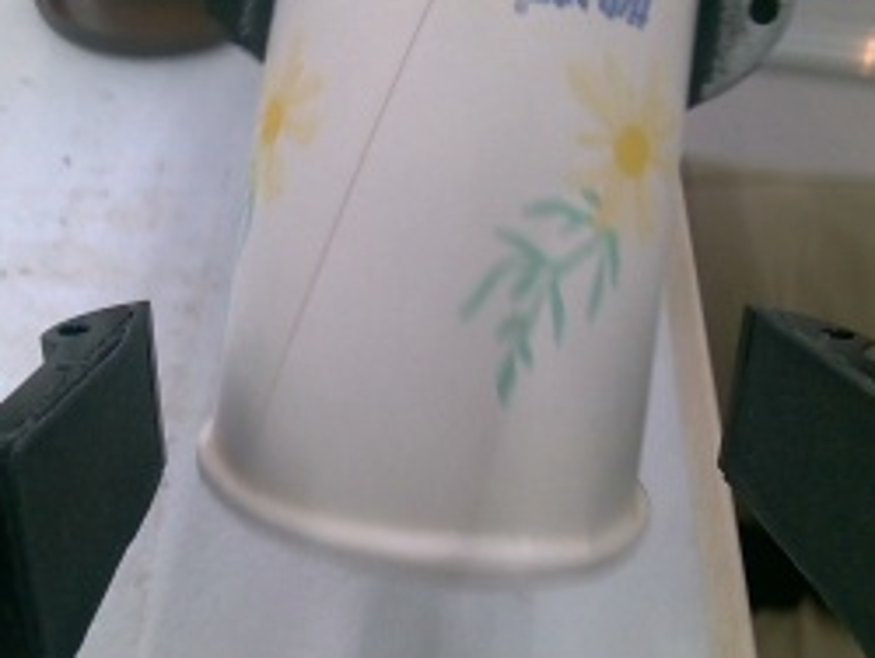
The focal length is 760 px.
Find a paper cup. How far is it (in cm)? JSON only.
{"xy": [421, 435], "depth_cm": 10.2}
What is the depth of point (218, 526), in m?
0.20
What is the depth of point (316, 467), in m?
0.10
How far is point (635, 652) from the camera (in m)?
0.18
